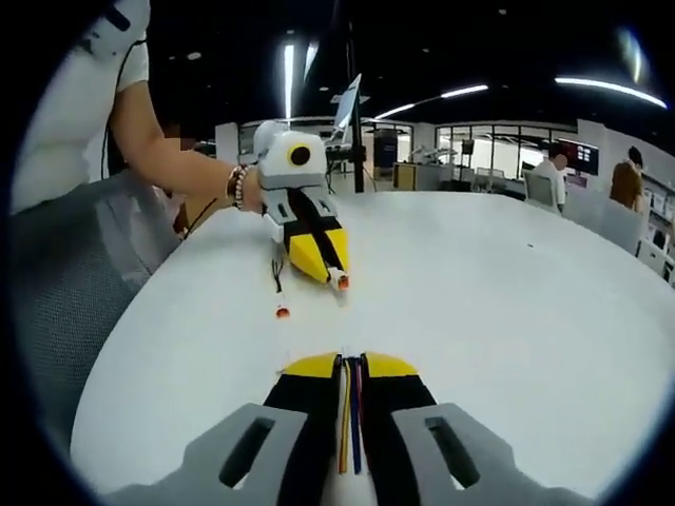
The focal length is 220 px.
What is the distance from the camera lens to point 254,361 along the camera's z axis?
0.130 meters

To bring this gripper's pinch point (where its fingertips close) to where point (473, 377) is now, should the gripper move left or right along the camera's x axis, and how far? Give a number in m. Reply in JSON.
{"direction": "right", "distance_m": 0.068}

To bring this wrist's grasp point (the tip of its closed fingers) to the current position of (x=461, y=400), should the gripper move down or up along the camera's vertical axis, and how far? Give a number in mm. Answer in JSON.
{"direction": "down", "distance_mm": 26}

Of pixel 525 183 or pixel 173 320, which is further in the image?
pixel 525 183

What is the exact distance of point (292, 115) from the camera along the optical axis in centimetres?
515.0

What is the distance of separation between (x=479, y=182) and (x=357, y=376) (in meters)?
5.601

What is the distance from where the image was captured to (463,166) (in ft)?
14.735

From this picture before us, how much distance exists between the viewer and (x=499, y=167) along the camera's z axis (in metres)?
4.257

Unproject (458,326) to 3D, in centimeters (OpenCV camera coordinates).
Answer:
(8.8, 5.3, 15.3)

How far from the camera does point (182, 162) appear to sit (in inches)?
10.26

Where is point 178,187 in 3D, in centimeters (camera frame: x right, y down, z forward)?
(-26.9, -11.5, 27.3)

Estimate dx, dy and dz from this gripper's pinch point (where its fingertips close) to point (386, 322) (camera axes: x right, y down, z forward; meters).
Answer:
(0.020, -0.006, 0.038)

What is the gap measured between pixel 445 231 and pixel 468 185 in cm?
464.9

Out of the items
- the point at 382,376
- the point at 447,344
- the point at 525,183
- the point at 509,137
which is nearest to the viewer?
the point at 382,376

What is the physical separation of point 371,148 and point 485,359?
577.0 cm

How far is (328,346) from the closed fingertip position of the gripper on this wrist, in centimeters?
2.9

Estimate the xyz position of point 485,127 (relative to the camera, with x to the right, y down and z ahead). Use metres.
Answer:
(3.699, -3.473, 4.297)

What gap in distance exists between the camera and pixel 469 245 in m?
0.299

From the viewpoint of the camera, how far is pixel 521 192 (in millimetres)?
3079

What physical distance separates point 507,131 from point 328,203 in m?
6.240

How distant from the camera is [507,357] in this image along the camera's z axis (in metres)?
0.116

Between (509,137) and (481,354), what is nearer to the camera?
(481,354)

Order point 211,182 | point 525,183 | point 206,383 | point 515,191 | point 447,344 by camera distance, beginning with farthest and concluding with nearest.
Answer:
1. point 515,191
2. point 525,183
3. point 211,182
4. point 447,344
5. point 206,383

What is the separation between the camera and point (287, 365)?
0.421 ft

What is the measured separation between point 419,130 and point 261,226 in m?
6.524

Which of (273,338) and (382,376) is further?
(273,338)

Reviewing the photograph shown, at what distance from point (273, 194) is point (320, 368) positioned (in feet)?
0.668
